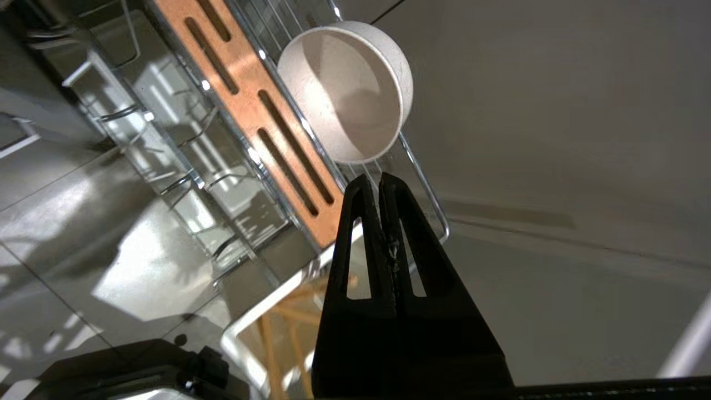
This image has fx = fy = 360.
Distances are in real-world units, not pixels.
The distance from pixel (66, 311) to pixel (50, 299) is 4 centimeters.
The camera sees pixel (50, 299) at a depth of 68 centimeters.
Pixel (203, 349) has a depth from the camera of 77 centimeters.
